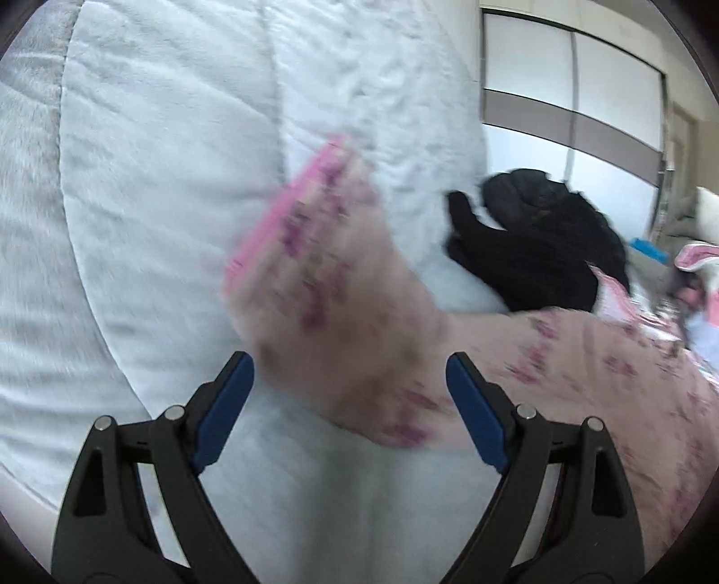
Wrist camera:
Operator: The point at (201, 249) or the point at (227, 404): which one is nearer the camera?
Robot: The point at (227, 404)
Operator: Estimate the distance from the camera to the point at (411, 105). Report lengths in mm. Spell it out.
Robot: Three hundred twenty-five millimetres
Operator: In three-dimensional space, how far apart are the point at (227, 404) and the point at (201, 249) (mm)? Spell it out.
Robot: Ninety-four millimetres
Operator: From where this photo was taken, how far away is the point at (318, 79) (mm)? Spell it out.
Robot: One hundred seventy-four millimetres
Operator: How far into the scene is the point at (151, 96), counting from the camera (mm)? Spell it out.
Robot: Eighty-five millimetres
